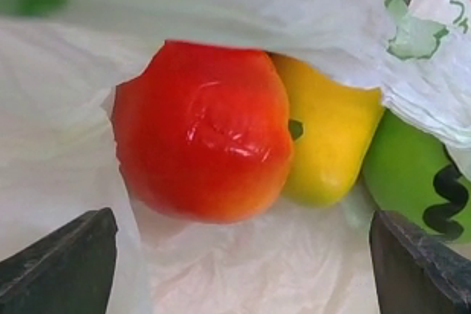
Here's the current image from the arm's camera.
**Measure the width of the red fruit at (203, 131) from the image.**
0.069 meters.

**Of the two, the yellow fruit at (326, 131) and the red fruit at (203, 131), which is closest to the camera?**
The red fruit.

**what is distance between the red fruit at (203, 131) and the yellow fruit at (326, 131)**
0.064 meters.

